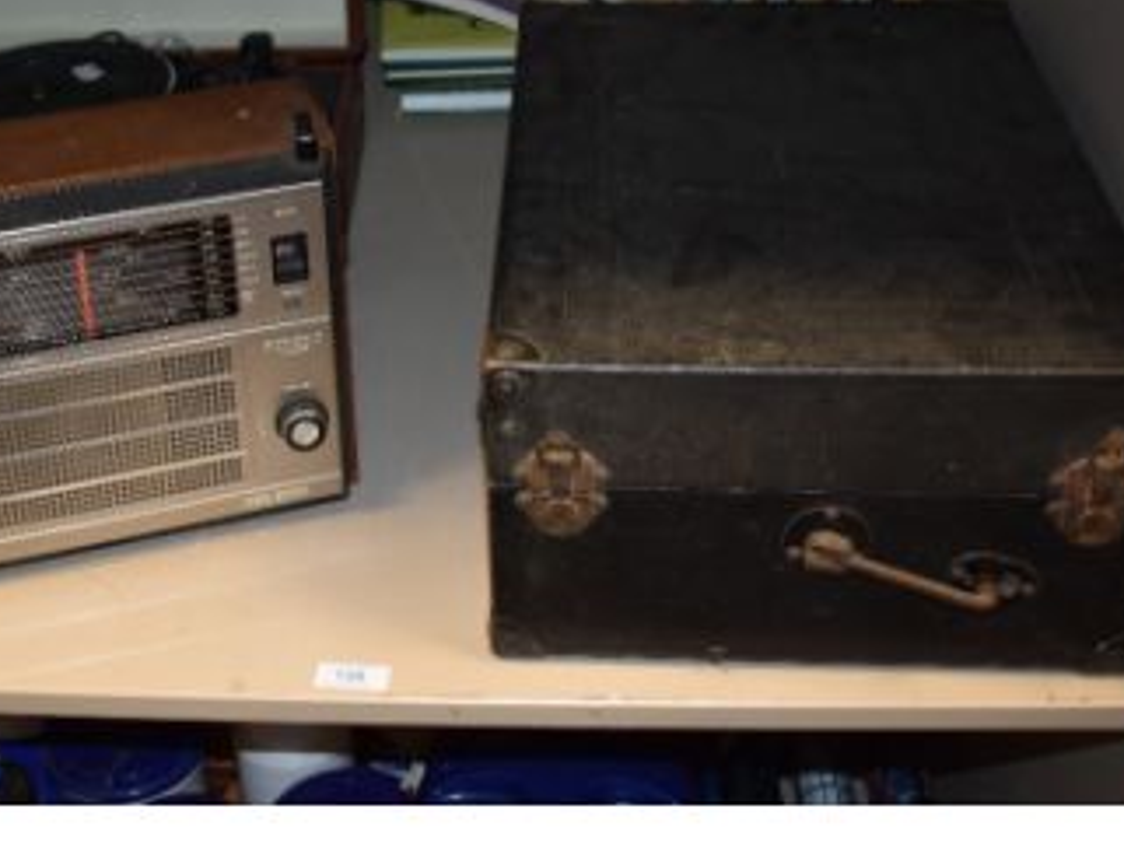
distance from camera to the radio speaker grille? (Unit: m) 1.32
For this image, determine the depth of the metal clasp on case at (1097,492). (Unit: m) 1.22
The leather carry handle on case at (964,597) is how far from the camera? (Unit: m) 1.24
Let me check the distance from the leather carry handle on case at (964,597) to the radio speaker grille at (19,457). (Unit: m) 0.47
